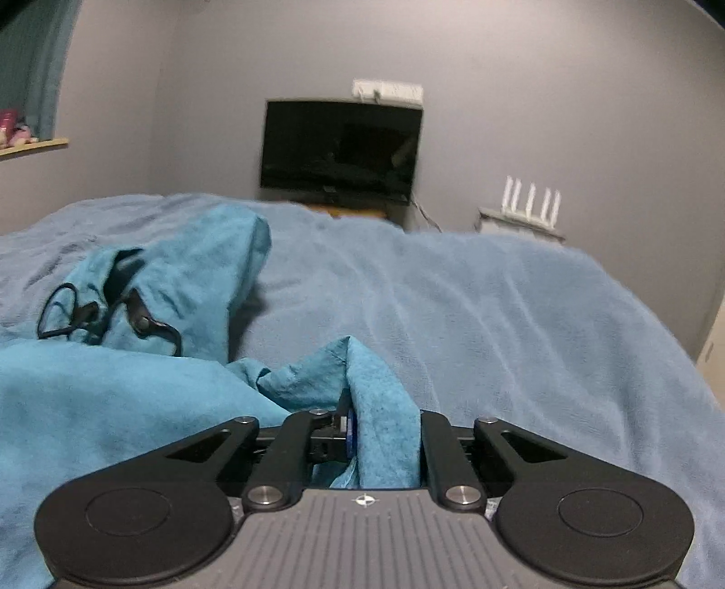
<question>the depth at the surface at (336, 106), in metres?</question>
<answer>1.524</answer>
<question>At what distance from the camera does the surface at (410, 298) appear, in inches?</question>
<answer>19.8</answer>
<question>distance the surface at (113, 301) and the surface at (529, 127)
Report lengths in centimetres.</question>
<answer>189.9</answer>
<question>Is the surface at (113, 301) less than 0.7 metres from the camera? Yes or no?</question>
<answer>yes</answer>
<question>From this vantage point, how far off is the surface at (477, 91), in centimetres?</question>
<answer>143.3</answer>
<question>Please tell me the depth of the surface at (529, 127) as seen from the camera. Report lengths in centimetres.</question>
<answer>145.8</answer>
